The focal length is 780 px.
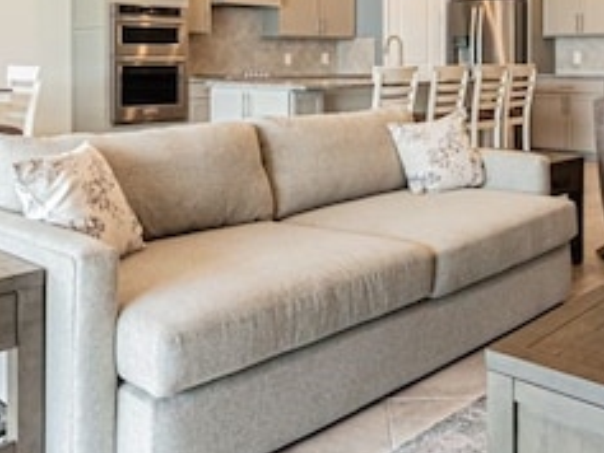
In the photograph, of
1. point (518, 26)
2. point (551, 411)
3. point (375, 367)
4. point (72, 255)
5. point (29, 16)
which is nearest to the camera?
point (551, 411)

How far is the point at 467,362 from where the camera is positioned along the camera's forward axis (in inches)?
111

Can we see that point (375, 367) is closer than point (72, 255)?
No

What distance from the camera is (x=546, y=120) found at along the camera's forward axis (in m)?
7.60

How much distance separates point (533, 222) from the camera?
294 centimetres

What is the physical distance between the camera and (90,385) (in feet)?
6.56

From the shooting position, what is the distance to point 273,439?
7.24 feet

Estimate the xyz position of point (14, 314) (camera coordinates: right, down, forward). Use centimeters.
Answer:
(-66, 19, 197)

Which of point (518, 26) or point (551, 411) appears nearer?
point (551, 411)

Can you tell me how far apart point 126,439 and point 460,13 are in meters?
6.67

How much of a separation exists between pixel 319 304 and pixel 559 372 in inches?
29.7

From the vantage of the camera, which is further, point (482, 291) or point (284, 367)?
point (482, 291)

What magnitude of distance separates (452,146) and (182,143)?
128 centimetres

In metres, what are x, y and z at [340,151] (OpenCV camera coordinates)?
(0.17, -0.32, 3.28)

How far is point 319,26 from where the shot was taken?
780 centimetres

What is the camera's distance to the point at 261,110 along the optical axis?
5.71 metres

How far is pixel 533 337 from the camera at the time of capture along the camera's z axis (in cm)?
178

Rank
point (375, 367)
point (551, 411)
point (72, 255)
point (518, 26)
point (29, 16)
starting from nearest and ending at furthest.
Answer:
point (551, 411)
point (72, 255)
point (375, 367)
point (29, 16)
point (518, 26)

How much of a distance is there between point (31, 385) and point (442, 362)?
1.30 m

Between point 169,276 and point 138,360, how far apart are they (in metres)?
0.32

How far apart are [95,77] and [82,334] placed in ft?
15.6

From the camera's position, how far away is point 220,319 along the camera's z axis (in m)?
1.98

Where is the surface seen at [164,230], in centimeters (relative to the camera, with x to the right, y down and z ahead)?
(-44, 0, 271)
